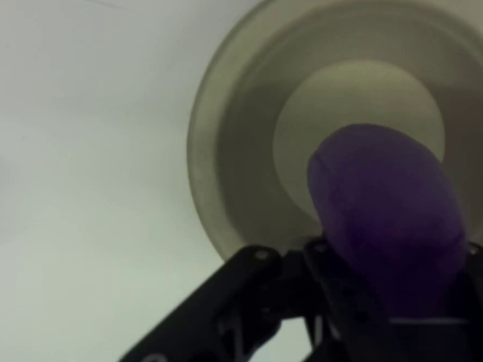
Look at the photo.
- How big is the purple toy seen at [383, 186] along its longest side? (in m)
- About 0.066 m
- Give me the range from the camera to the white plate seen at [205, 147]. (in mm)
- About 175 mm
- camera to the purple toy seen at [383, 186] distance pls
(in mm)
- About 130 mm
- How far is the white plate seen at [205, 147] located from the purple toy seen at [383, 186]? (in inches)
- About 3.2 in
